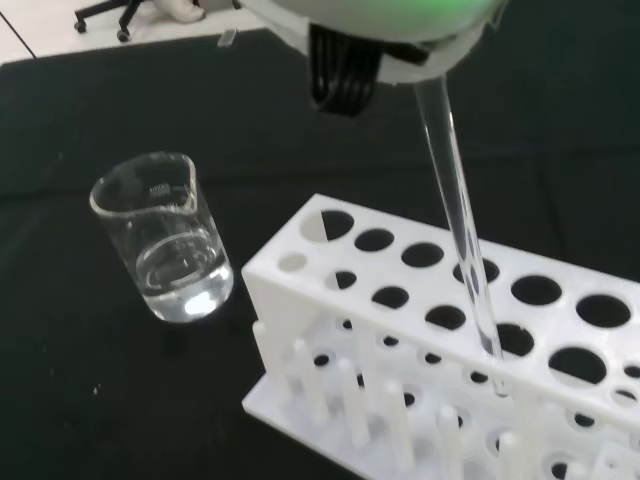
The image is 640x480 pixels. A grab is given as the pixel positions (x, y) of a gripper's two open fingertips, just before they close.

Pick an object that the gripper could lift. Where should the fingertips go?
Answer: [[92, 244], [221, 191]]

